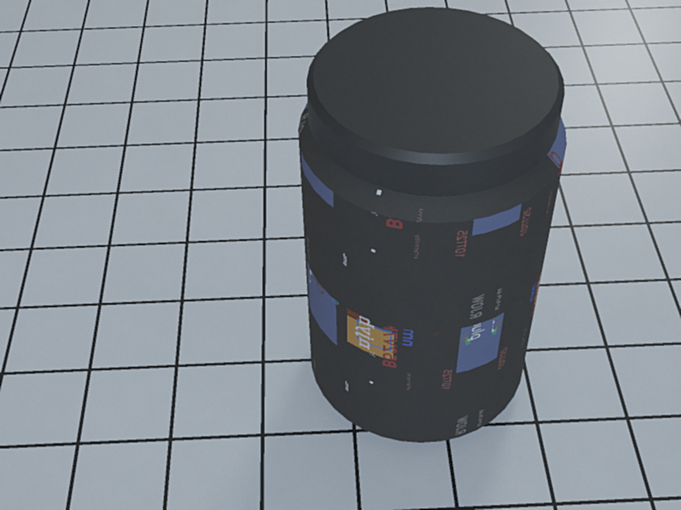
[INFO] closer: point (531, 246) or point (410, 430): Point (531, 246).
[INFO] range to the jar located at (426, 216): 27.1cm.
[INFO] point (393, 125) depth (from camera): 26.8cm.
[INFO] spatial distance the jar located at (426, 216) to point (410, 430): 10.1cm.
